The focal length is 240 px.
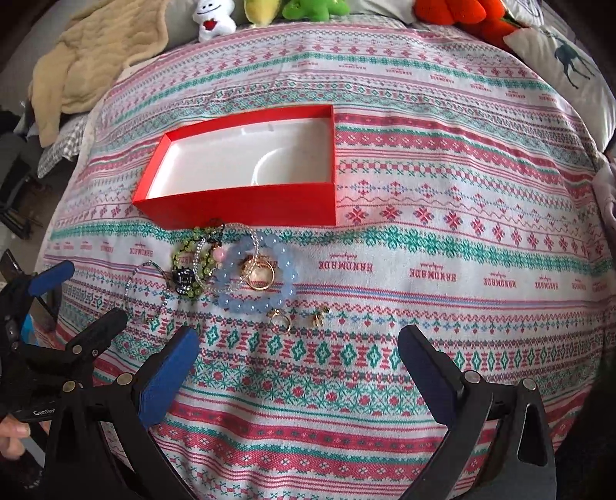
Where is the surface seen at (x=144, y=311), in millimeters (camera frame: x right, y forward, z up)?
(-156, 193, -51)

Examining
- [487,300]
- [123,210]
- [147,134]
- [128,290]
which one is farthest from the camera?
[147,134]

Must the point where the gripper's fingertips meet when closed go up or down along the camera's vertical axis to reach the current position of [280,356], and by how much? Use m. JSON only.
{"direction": "down", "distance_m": 0.034}

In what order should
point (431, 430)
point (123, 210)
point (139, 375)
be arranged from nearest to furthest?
point (139, 375)
point (431, 430)
point (123, 210)

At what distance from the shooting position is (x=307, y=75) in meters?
0.265

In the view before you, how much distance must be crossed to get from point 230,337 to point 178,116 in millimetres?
310

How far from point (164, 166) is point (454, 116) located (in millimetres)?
348

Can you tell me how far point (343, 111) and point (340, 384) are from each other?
0.270 m

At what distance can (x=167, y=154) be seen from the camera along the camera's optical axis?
20.8 centimetres

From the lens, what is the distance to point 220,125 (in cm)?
20.1

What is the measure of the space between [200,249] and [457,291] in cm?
22.6

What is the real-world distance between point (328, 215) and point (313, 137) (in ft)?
0.233

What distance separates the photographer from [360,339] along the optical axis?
0.529 ft

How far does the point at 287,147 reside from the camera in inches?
7.49

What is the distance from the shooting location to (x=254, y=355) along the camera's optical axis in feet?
0.549

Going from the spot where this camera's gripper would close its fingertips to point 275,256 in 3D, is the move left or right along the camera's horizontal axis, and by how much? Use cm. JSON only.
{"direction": "left", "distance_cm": 2.3}

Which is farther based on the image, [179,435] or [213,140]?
[213,140]

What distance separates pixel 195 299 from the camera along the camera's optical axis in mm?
192

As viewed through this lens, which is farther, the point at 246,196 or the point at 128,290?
the point at 128,290

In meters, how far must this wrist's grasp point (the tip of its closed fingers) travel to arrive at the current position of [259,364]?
0.061

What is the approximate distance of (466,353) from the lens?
0.469 ft

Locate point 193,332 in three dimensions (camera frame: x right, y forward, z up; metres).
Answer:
(-0.050, 0.098, -0.034)

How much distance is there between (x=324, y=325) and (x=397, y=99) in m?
0.287

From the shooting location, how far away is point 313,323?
169mm

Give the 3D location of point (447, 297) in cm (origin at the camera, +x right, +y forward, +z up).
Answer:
(11.5, 16.0, -3.0)

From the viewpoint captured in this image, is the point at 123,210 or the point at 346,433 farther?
the point at 123,210

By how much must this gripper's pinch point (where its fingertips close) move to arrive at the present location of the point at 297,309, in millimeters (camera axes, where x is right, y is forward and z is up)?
(-5, 51, -1)
